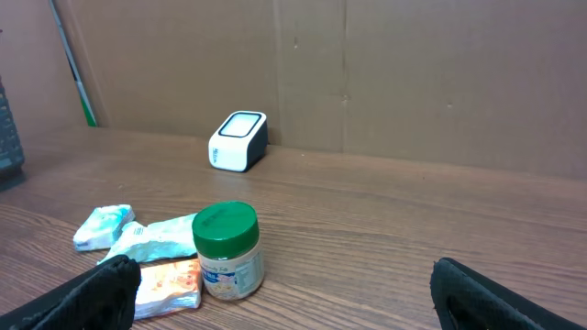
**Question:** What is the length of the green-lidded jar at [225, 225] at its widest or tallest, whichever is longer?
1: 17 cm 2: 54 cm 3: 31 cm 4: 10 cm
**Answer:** 4: 10 cm

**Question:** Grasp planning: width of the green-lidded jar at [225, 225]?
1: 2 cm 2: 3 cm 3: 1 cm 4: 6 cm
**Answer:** 4: 6 cm

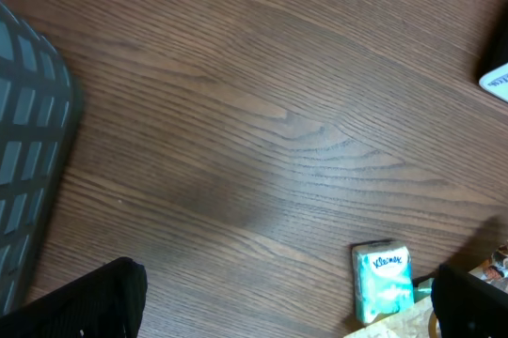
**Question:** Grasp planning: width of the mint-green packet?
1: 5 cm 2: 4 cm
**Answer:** 1: 5 cm

